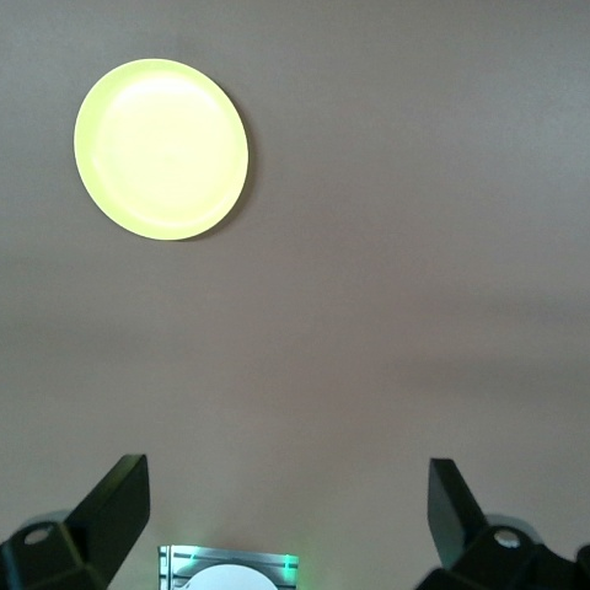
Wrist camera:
1. In the real world, how wide is the yellow plate?
About 18.4 centimeters
2. distance camera the yellow plate
About 50.8 centimeters
